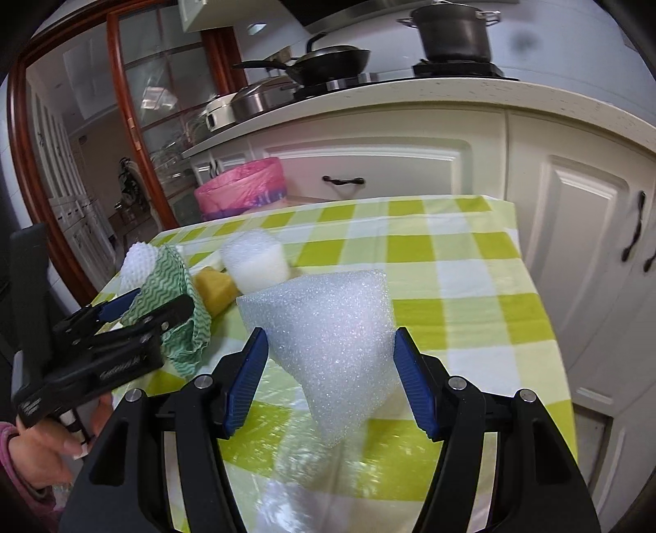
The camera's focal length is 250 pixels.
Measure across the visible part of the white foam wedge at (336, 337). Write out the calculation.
Real size: about 5.5 cm
Edge pixels: (287, 372), (390, 301)
Size in pixels = sqrt((390 - 287)^2 + (372 - 301)^2) = 125 px
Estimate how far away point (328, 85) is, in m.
0.512
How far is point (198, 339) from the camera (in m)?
0.194
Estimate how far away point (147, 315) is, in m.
0.136
